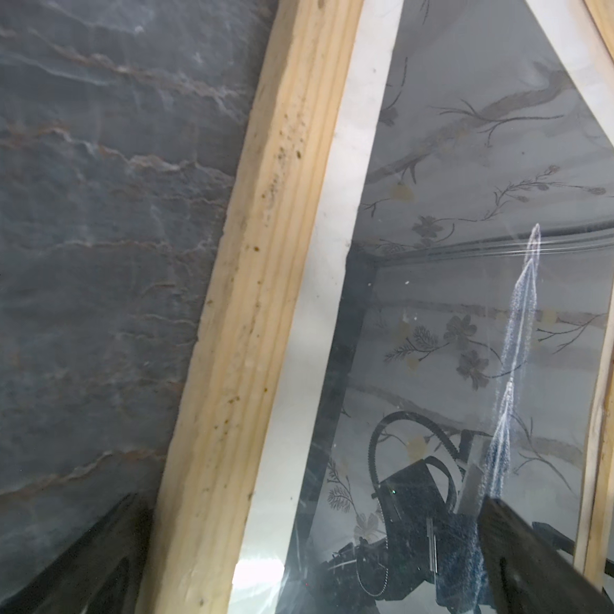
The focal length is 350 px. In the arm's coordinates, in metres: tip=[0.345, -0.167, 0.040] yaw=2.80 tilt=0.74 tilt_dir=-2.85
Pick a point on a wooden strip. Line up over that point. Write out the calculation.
Wooden strip: at (203, 502)
Going straight down, the gripper lands at: (269, 476)
Error right in the picture ~ -0.025 m
Error up in the picture ~ 0.006 m (measured parallel to the ground, though from here the point appears below the landing spot)
Picture right, in the arm's axes = (cos(yaw), sin(yaw)) = (cos(2.80), sin(2.80)) = (-0.942, 0.335)
Picture up, in the arm's axes = (-sin(yaw), cos(yaw)) = (-0.335, -0.942)
Move = error right * picture right + error up * picture up = -0.025 * (-0.942, 0.335) + 0.006 * (-0.335, -0.942) = (0.022, -0.014) m
Target = tip + move = (0.345, -0.167) + (0.022, -0.014) = (0.367, -0.181) m
Distance to move = sqrt(0.022**2 + (-0.014)**2) = 0.026 m
Lined up already (within 0.02 m)? 0.026 >= 0.02, so no
